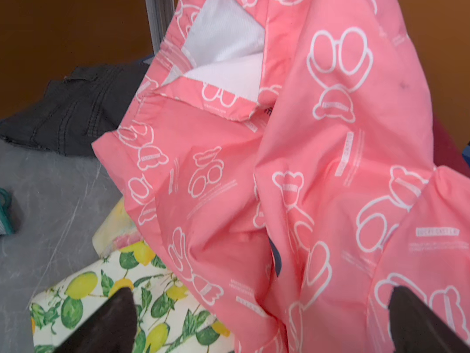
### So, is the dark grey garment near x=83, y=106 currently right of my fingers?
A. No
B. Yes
A

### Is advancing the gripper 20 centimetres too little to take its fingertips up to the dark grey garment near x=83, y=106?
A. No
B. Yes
B

